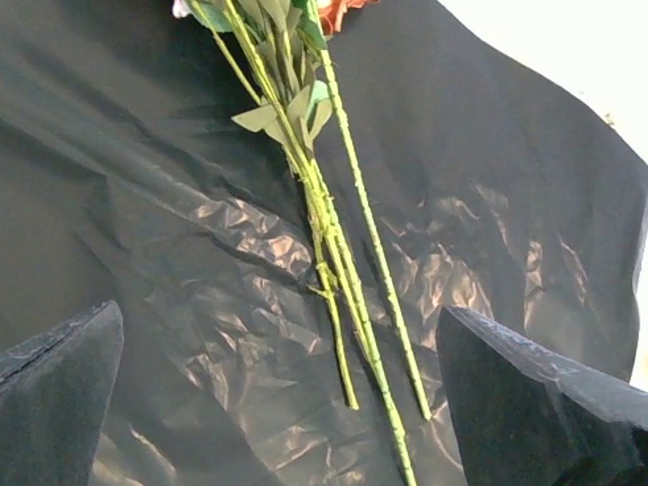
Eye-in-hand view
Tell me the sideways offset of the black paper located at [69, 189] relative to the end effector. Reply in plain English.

About 12.0 centimeters to the left.

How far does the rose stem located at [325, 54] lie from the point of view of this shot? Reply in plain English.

36.2 centimeters from the camera.

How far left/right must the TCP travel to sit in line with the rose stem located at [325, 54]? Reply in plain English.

Roughly 2.6 centimeters to the right.

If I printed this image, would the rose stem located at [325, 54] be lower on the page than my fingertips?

No.

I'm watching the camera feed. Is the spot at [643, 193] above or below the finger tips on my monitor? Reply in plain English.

In the frame, the spot at [643, 193] is above the finger tips.

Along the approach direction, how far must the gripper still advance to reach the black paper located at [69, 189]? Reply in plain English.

About 14.7 centimeters, forward only.

